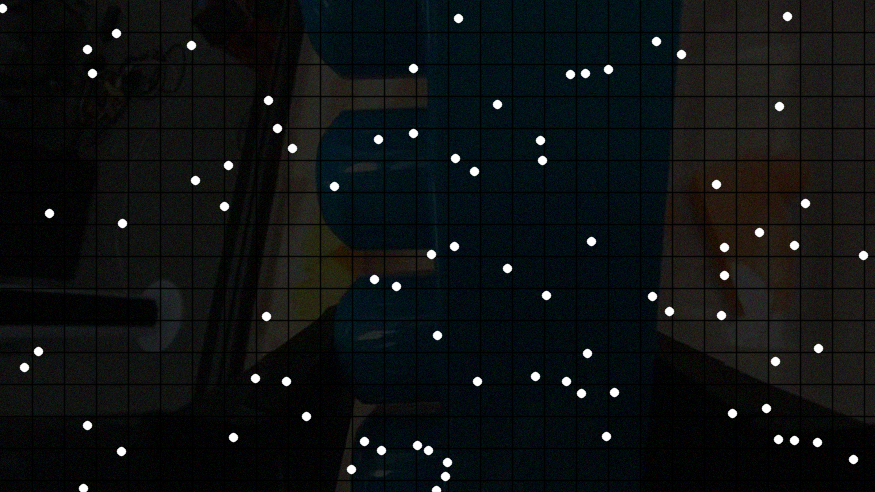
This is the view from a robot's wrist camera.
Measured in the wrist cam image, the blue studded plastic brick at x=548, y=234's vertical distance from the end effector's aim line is 34 mm up.
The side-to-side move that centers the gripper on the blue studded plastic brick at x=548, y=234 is 7 mm to the right.
